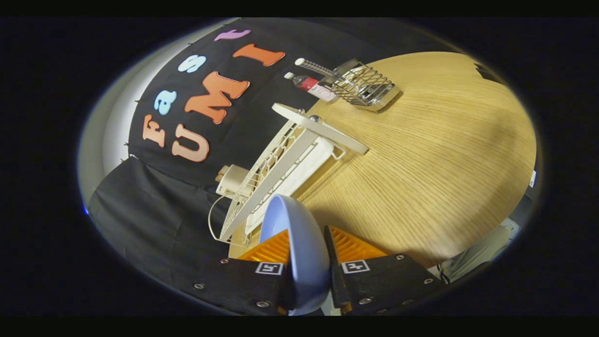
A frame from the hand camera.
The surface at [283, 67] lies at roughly 64.9 cm from the camera.
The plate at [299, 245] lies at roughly 8.5 cm from the camera.
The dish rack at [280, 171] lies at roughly 19.2 cm from the camera.
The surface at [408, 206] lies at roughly 11.2 cm from the camera.
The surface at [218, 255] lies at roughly 80.9 cm from the camera.
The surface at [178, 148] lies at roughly 84.0 cm from the camera.
